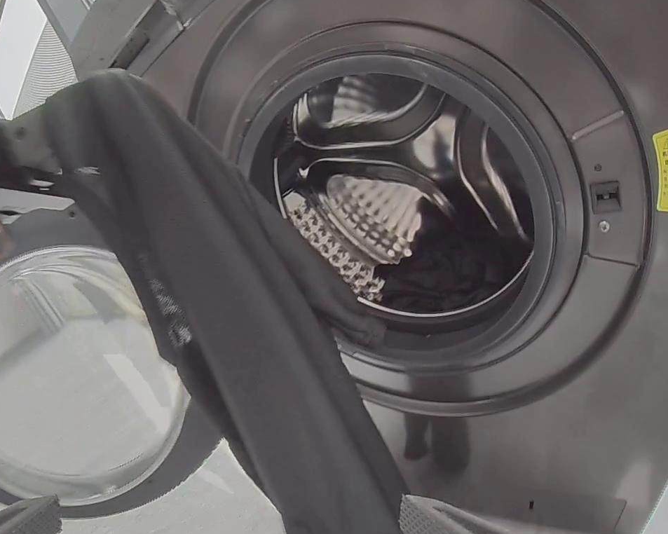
* **distance camera to the point at (x=38, y=351):** 297 millimeters
* **Euclidean the point at (x=535, y=387)–the point at (x=8, y=55):** 2517 millimeters
* **the point at (x=417, y=120) depth value:** 544 millimeters
* **the point at (x=8, y=55) depth:** 1347 millimeters
* **sensor-to-point at (x=535, y=387) distance:** 344 millimeters
